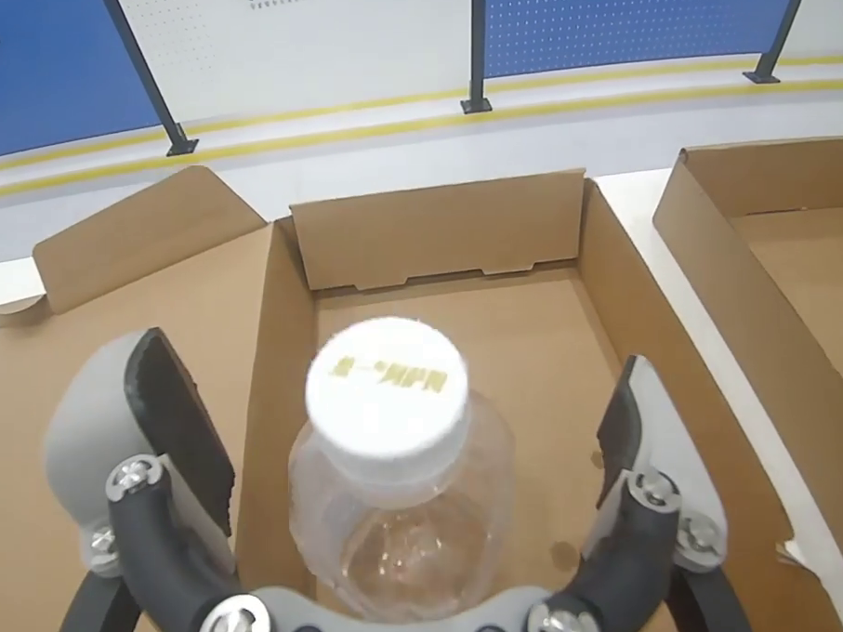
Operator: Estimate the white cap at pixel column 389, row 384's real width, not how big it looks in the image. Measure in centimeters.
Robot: about 3 cm
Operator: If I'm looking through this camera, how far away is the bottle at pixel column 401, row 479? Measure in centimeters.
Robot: about 8 cm
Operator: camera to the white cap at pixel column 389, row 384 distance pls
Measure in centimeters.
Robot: about 8 cm
